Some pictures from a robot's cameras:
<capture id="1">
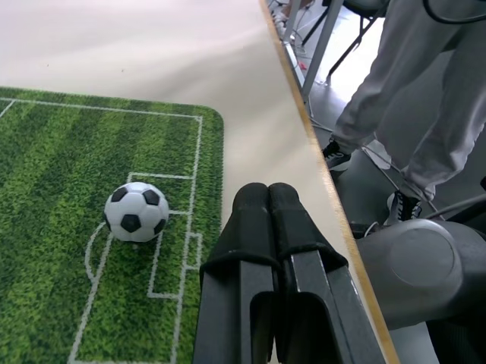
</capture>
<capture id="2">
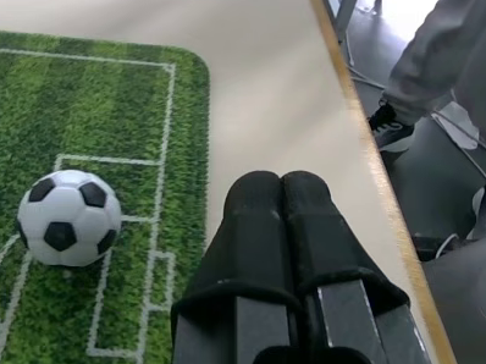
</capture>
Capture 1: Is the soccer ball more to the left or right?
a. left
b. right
a
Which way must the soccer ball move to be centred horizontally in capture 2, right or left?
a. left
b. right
b
